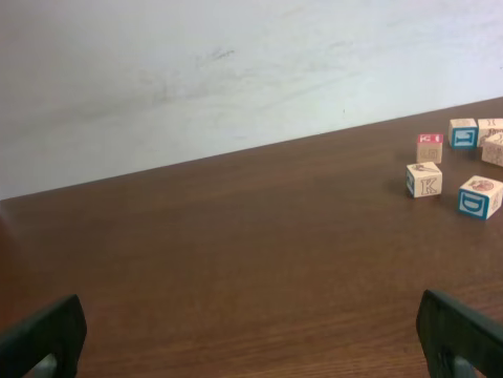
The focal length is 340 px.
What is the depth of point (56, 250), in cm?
47.7
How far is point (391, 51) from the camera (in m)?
0.552
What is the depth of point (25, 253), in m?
0.489
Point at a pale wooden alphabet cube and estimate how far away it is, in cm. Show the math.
Position in the image: (423, 173)
Edge pixels: (422, 163), (426, 196)
Span in the image = sqrt((426 - 422)^2 + (196 - 163)^2) = 33 px
Physical span: about 4.0 cm
Distance from the camera = focal length * physical span / span in the image = 340 * 4.0 / 33 = 41.2 cm
